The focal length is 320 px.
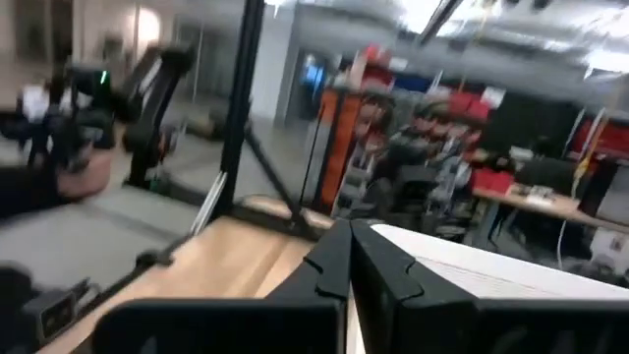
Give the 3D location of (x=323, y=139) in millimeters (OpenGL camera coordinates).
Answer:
(64, 315, -2570)

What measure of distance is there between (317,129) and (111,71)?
203.7 cm

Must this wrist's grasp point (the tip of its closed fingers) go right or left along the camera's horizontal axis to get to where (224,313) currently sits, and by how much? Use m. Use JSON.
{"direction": "left", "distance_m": 0.021}

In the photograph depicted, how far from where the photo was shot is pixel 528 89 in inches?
149.05

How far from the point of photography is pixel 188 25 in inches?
176.40

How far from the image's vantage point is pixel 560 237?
7.938ft

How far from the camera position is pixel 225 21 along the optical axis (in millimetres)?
4350

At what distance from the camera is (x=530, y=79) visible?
3762 mm

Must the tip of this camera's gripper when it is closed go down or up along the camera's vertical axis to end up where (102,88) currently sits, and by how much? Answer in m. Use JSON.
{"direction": "up", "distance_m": 0.186}

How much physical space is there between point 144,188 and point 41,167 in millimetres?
233

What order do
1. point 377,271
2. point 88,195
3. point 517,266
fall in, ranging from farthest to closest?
point 88,195 > point 517,266 > point 377,271

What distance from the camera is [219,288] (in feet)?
1.730

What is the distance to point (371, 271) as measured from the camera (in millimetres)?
74

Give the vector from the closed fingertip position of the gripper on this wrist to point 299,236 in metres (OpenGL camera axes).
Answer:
(-0.050, -0.120, -0.647)

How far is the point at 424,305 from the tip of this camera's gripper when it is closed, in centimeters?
5.6

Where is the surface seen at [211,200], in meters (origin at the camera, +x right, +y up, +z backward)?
(-0.234, -0.049, -0.714)

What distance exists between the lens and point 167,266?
549 mm

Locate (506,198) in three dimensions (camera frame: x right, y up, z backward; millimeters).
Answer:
(1284, -134, -2126)

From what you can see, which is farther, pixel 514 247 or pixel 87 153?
pixel 514 247

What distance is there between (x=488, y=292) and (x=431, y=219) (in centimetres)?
12.0

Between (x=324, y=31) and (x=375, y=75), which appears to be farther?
(x=324, y=31)

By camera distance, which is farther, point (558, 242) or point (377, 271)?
point (558, 242)

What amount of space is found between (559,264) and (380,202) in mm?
2653

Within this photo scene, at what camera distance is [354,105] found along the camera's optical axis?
7.849 ft

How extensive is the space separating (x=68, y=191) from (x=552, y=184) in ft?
9.756

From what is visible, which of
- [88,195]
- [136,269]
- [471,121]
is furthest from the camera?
[471,121]

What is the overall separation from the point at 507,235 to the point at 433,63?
2471 millimetres
